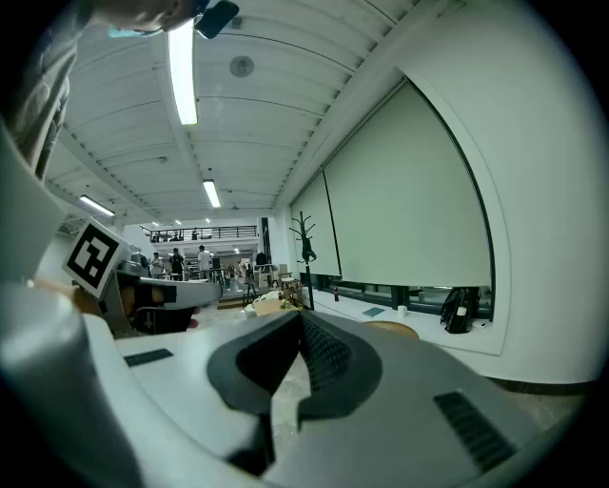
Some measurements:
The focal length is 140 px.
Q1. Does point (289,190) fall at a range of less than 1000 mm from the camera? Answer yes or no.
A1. no

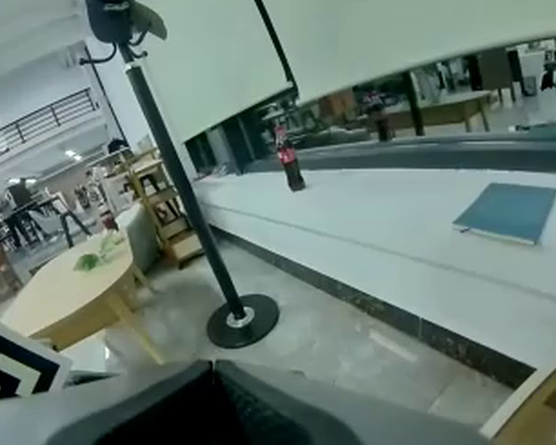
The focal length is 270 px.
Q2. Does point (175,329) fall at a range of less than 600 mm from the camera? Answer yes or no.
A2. no

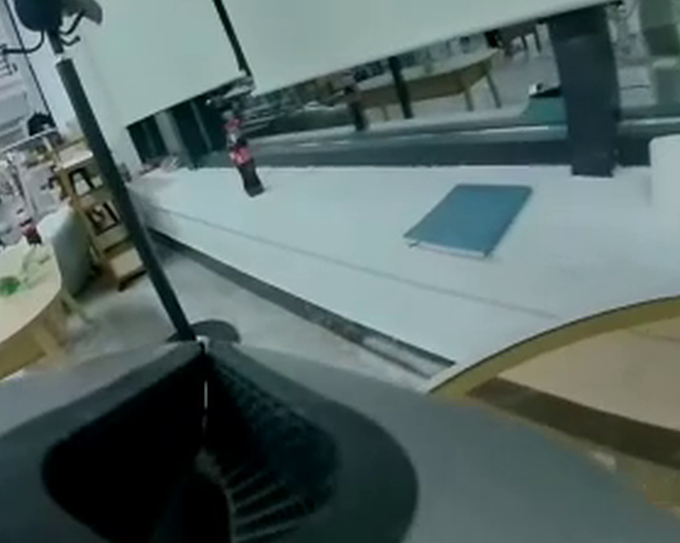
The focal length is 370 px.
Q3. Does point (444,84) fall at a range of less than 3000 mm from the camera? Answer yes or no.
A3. yes

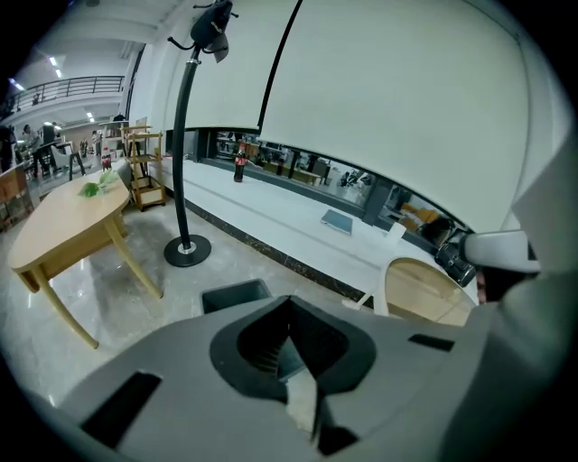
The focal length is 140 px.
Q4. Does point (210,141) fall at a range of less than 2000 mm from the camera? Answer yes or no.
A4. yes

